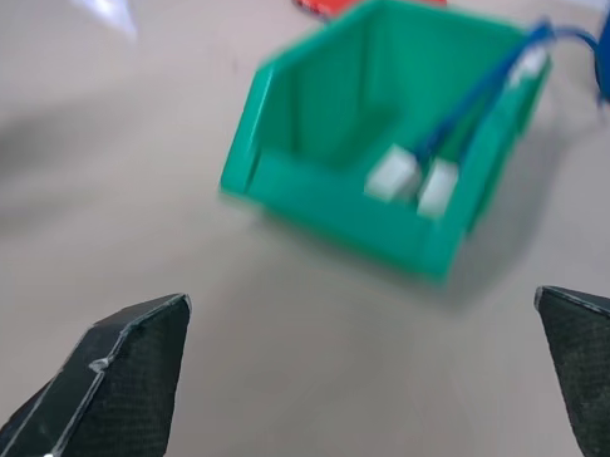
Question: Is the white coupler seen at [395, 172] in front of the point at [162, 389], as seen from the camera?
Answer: no

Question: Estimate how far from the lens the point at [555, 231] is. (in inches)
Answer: 10.3 in

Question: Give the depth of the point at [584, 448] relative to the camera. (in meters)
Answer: 0.080 m

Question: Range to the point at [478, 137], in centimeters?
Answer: 21.3 cm

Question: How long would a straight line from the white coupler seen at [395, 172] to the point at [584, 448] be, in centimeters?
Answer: 18.5 cm

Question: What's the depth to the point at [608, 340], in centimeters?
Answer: 7.6 cm

